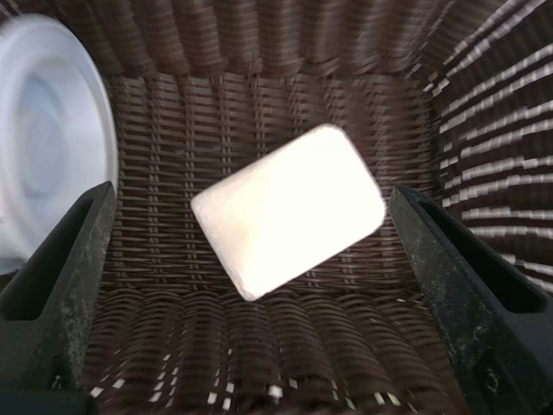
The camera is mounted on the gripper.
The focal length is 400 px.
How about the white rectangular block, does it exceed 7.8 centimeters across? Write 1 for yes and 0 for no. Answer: 0
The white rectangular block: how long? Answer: 8.6 centimeters.
